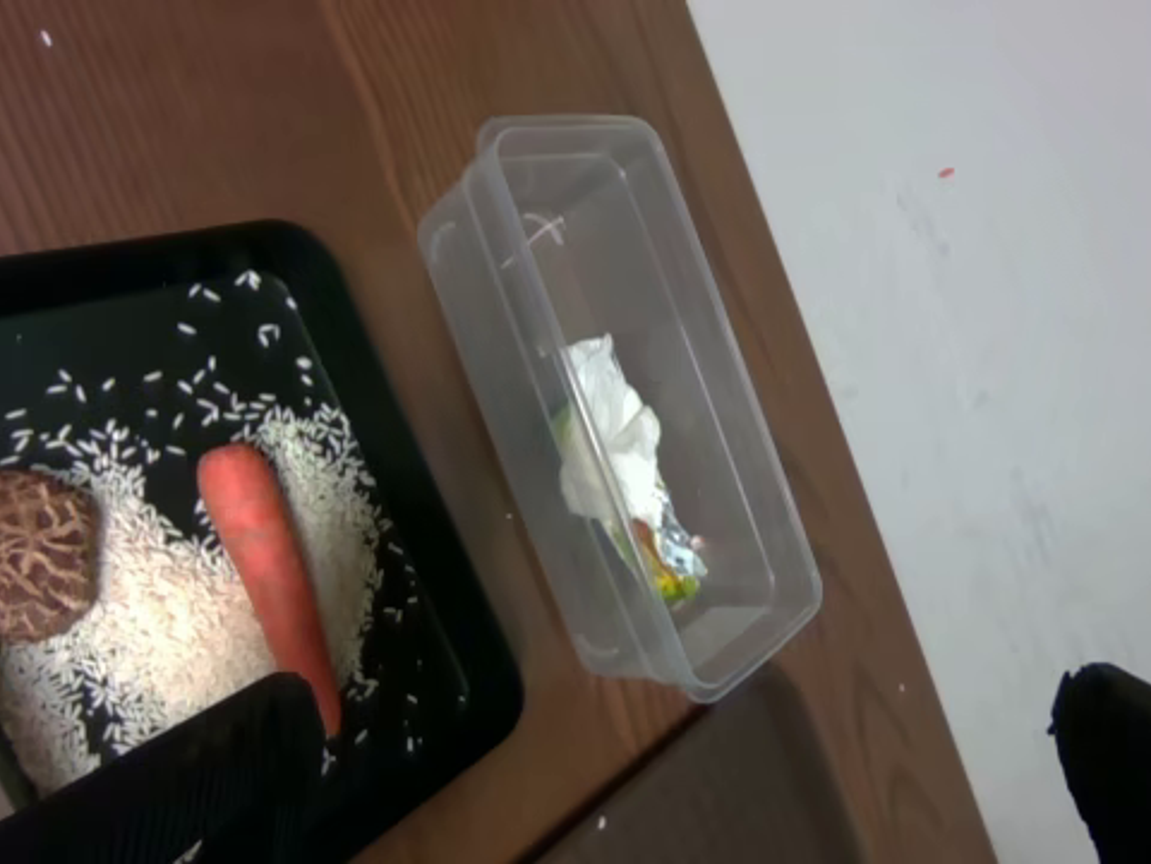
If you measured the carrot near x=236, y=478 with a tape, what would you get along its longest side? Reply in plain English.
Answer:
My estimate is 132 mm.
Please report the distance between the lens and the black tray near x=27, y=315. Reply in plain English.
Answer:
Looks like 318 mm.
